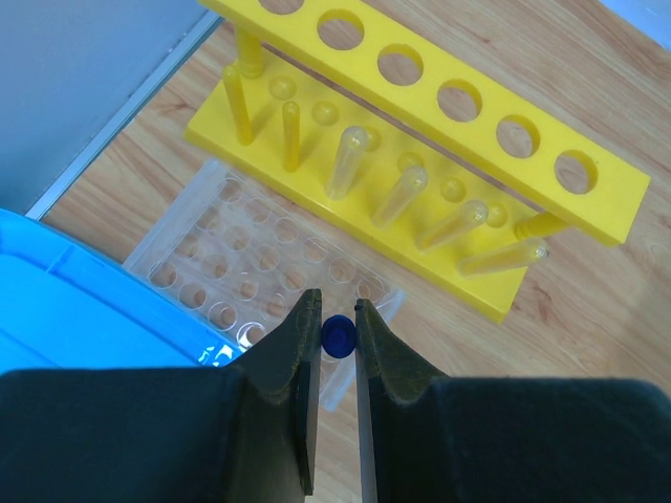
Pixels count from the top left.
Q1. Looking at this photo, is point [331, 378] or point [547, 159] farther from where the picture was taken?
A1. point [331, 378]

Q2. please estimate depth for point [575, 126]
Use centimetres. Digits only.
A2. 30.2

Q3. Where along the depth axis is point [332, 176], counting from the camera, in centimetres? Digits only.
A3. 22.4

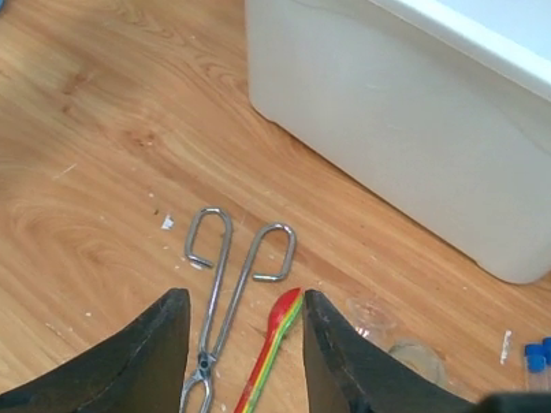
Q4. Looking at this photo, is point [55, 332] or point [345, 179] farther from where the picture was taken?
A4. point [345, 179]

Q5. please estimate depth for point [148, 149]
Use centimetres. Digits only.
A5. 42.9

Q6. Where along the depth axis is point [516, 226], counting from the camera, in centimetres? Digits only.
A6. 33.7

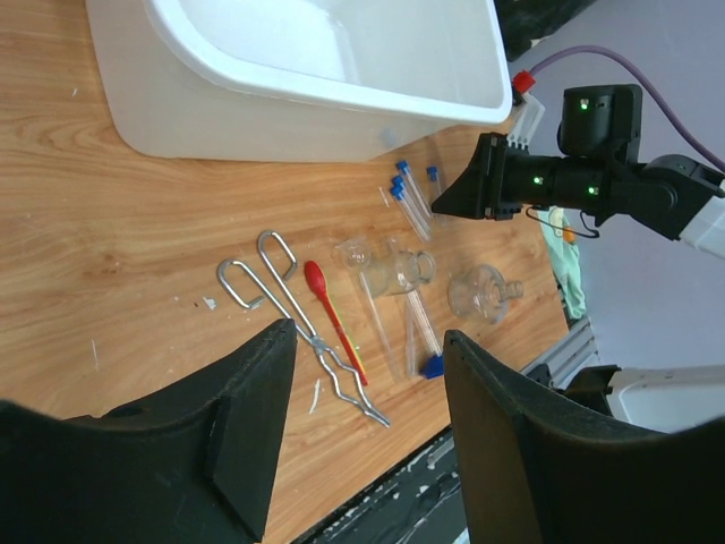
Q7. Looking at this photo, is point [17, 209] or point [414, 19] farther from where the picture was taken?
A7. point [414, 19]

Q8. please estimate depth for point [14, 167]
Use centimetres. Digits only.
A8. 30.3

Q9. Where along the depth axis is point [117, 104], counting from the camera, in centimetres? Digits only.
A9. 33.1

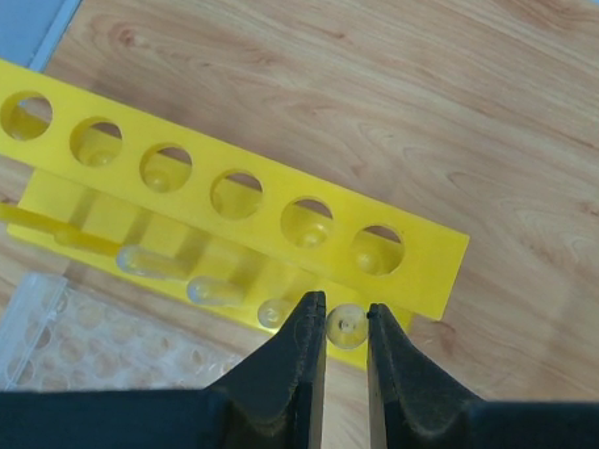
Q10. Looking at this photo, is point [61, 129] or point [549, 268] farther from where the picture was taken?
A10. point [549, 268]

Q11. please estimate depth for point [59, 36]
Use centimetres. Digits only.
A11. 35.2

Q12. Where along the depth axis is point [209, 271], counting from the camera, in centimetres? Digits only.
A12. 29.3

